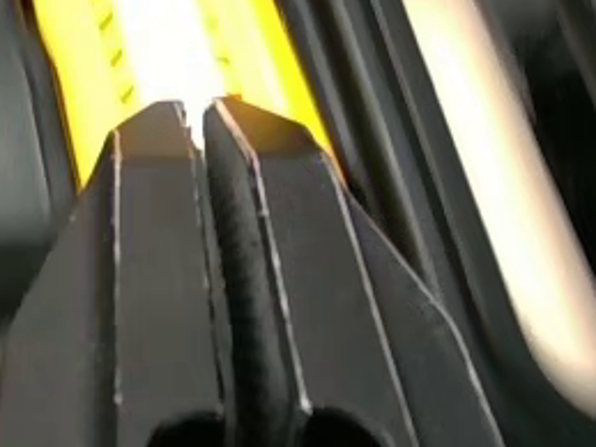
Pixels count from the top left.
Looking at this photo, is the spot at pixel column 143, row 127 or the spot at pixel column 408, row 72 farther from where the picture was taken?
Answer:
spot at pixel column 408, row 72
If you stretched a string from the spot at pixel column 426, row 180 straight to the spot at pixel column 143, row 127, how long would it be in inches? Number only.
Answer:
1.6
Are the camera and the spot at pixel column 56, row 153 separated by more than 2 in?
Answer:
yep
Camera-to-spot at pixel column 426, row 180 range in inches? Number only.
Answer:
4.6
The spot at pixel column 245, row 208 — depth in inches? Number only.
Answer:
3.0
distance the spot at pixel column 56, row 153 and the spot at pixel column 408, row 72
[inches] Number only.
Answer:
1.9
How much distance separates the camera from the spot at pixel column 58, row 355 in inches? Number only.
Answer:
2.4
